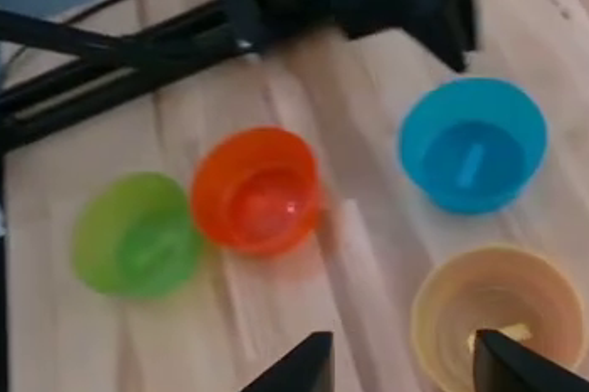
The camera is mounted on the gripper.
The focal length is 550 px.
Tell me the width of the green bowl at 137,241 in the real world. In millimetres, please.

around 121 mm

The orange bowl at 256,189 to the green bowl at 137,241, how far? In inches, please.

around 5.0 in

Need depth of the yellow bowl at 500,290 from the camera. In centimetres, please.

around 43.0 cm

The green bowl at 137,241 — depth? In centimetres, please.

around 52.8 cm

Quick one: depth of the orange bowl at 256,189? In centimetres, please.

around 52.0 cm

